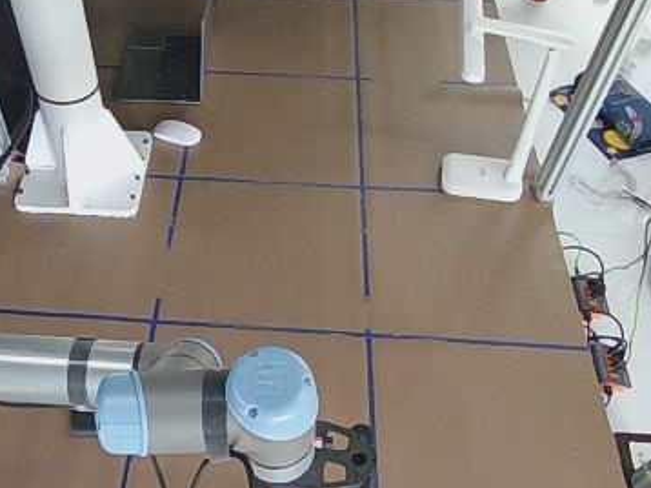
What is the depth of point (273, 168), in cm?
150.5
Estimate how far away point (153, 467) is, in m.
1.09
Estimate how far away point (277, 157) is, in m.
1.52
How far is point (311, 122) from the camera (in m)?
1.59
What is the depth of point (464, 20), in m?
1.22
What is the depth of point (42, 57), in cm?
120.8
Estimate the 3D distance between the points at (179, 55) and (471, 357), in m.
1.09
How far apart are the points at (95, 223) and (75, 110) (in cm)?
22.4
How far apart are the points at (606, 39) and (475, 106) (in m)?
0.47
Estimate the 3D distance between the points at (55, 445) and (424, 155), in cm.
102.5
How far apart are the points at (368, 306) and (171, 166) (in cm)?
56.2
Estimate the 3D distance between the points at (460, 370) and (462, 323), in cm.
10.9
